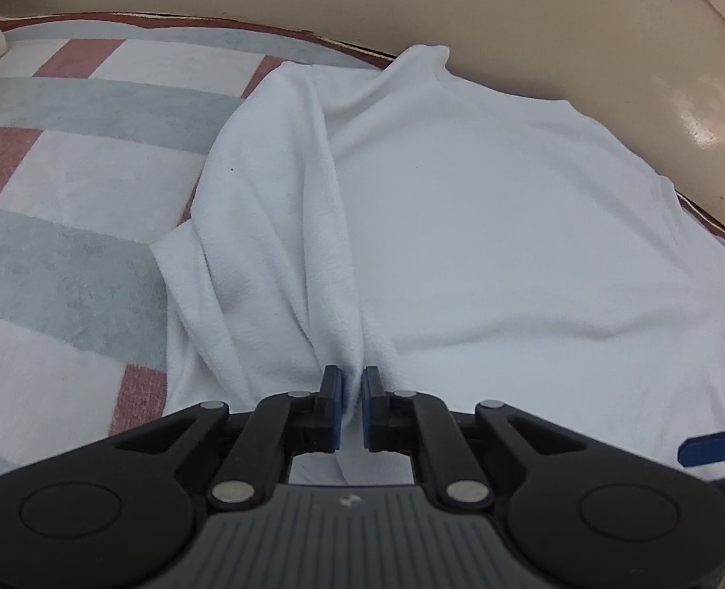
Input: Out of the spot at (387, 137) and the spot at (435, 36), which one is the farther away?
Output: spot at (435, 36)
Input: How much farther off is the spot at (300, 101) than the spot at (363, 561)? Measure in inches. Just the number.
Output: 6.9
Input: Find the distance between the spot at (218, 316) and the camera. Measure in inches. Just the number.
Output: 6.6
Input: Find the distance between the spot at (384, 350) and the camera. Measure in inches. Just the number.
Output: 6.8
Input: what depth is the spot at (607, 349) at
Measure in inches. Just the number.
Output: 9.0
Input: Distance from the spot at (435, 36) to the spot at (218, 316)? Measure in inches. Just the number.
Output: 12.2
